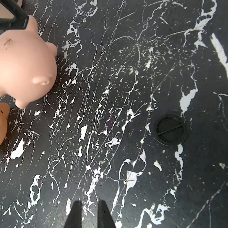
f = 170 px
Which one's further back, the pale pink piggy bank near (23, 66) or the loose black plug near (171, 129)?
The pale pink piggy bank is farther.
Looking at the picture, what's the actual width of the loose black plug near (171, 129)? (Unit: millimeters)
Just about 37 millimeters.
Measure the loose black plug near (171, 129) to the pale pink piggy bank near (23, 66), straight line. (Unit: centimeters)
It's about 21.7 centimeters.
